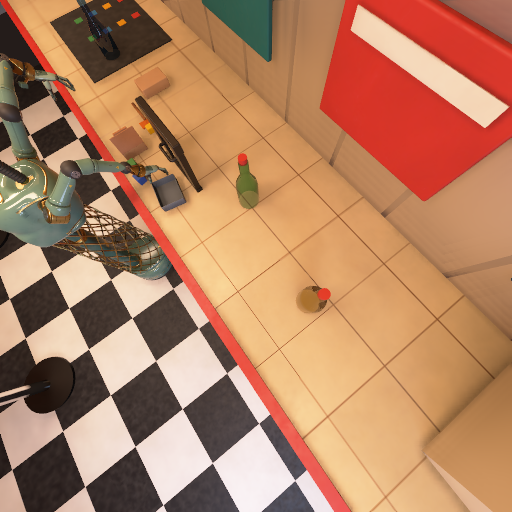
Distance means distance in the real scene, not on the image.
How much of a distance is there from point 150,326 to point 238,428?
1132 millimetres

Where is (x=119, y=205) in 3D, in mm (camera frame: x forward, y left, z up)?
(2383, 1464, 542)

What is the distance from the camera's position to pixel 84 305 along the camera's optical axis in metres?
2.112

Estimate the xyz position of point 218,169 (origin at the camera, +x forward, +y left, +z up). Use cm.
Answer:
(126.3, 21.3, 49.2)

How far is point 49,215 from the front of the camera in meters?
0.942

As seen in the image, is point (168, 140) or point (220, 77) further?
point (220, 77)

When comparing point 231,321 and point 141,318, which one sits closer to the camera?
point 231,321

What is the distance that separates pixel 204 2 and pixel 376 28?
45.54 inches

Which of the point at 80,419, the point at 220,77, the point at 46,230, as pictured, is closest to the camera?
the point at 46,230

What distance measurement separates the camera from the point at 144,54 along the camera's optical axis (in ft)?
5.034

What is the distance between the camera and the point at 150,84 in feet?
4.550

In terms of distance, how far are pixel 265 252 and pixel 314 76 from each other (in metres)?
0.817

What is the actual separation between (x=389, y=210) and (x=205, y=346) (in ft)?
5.674

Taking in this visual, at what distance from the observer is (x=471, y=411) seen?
2.836ft

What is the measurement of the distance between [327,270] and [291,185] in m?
0.498

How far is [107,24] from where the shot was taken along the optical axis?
1639 mm

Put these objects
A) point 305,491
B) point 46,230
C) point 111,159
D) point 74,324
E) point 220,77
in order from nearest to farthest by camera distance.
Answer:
point 46,230, point 111,159, point 220,77, point 305,491, point 74,324

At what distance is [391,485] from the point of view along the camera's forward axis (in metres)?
0.842

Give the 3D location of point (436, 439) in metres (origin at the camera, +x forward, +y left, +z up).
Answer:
(0.863, -0.701, -0.713)

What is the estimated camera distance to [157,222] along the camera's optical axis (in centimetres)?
119.3

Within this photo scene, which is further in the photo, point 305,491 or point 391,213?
point 305,491

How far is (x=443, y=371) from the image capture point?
93.4cm

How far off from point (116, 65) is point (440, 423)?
105.13 inches
